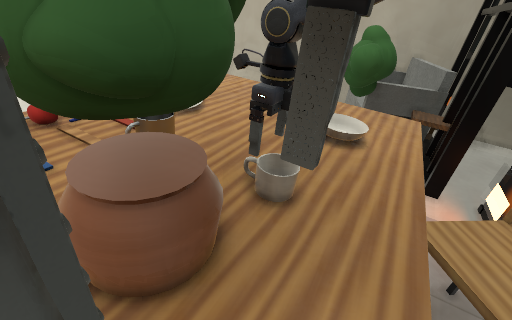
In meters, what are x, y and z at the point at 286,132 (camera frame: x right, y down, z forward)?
(0.016, -0.015, 0.135)

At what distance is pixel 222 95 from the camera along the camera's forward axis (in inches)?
43.25

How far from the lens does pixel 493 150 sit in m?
2.886

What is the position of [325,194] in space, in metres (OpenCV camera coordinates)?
(0.155, 0.077, 0.570)

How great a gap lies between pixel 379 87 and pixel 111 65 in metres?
2.702

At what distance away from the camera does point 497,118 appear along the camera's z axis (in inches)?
114.84

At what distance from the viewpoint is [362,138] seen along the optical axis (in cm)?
86.4

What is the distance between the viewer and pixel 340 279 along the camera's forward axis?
38.9cm

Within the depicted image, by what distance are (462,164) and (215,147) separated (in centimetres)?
277.8

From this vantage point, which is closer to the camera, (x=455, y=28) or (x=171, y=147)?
(x=171, y=147)

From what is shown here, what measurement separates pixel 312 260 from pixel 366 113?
34.20 inches

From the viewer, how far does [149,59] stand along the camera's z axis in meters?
0.176

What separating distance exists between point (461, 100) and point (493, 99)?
2.196 feet

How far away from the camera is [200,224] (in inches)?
12.71

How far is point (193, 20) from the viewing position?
193 millimetres

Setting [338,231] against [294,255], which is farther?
[338,231]

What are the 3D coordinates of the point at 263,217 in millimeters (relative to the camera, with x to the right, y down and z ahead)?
(14, 109, 486)

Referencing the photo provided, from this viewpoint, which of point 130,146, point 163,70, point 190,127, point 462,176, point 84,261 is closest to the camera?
point 163,70

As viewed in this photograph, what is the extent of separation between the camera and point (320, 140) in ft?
0.420

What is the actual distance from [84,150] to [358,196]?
1.726 feet

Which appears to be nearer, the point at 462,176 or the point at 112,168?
the point at 112,168

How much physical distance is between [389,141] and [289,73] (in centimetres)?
57.9

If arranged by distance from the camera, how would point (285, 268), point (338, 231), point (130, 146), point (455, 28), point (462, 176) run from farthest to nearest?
1. point (455, 28)
2. point (462, 176)
3. point (338, 231)
4. point (285, 268)
5. point (130, 146)
